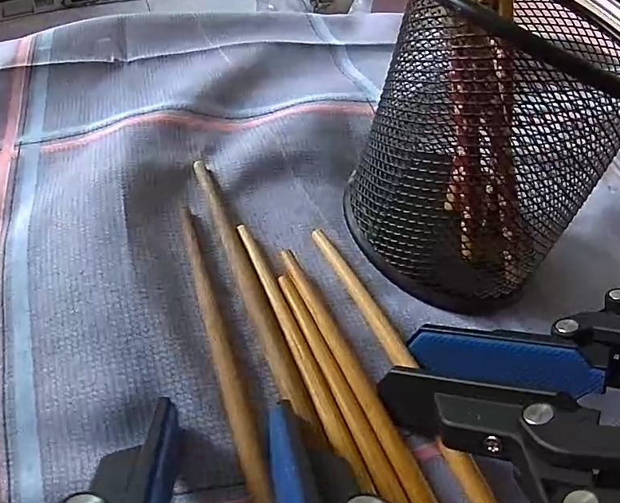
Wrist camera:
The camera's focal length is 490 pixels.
Question: what depth is the spot at pixel (114, 376) at
Answer: 12.2 cm.

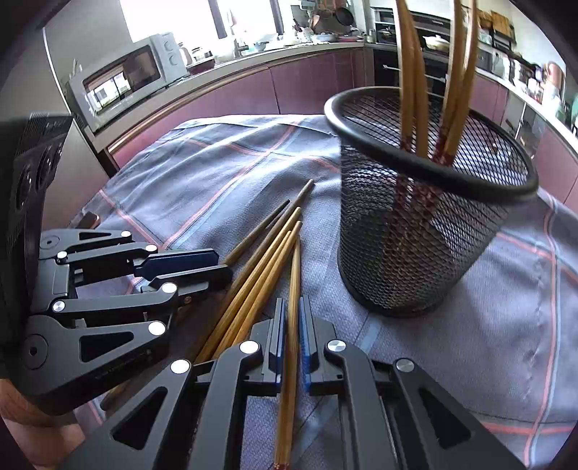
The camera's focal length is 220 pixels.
Question: what depth is the spot at pixel (336, 189) at
Answer: 17.7 cm.

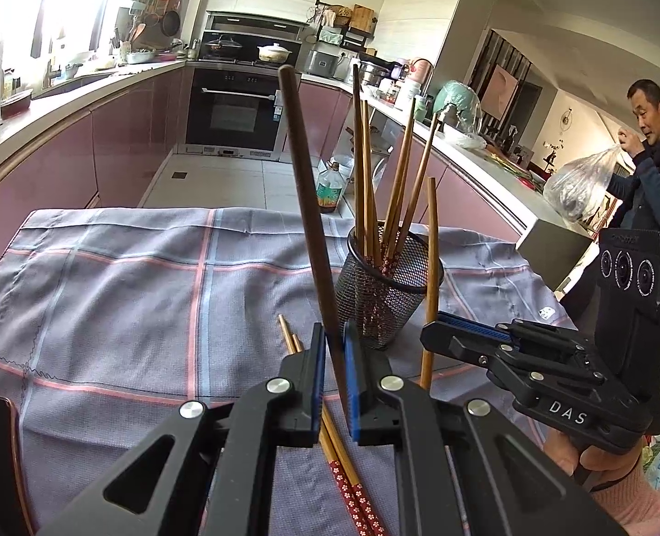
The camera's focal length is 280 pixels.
Question: what depth is the spot at pixel (167, 314) at
Answer: 22.6 cm.

